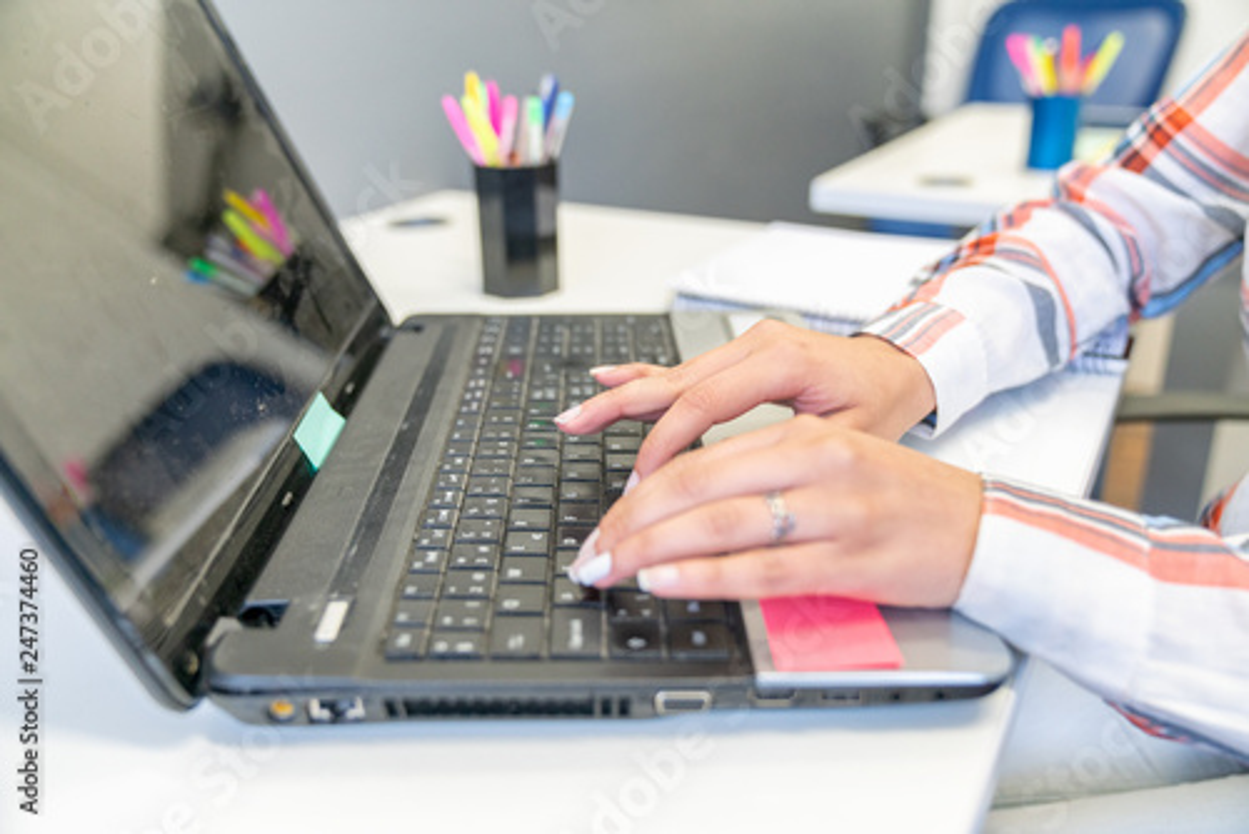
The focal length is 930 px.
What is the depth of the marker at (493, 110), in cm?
78.1
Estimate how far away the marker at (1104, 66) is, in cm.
143.8
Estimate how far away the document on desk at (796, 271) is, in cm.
76.2
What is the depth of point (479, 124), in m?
0.764
